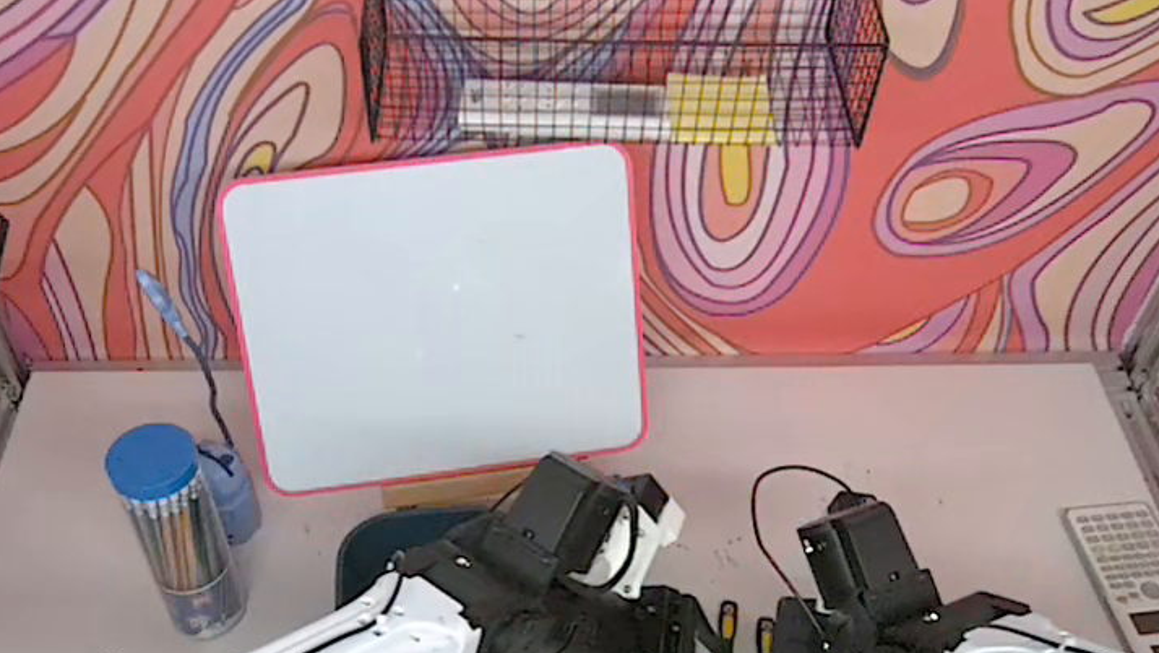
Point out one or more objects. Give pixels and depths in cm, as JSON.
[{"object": "white calculator", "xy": [1127, 549], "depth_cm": 106.4}, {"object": "yellow item in basket", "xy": [692, 99], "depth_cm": 92.3}]
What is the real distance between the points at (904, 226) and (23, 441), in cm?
89.2
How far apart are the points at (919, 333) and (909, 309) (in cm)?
4.7
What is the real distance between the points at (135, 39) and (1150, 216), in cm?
93.8
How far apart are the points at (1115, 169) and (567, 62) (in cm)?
52.0
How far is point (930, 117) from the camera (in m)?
1.046
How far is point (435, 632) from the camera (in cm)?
61.2
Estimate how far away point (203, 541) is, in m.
0.941
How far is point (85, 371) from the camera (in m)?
1.250
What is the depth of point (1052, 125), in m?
1.064
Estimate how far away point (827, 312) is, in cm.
122.1
